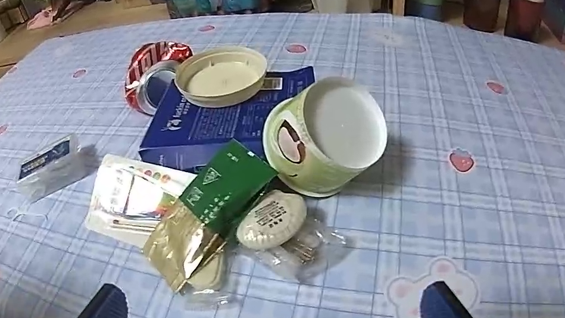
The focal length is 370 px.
In camera coordinates, the cup at pixel (322, 135) has a depth of 25 cm.
The cup at pixel (322, 135) measures 9 cm across.
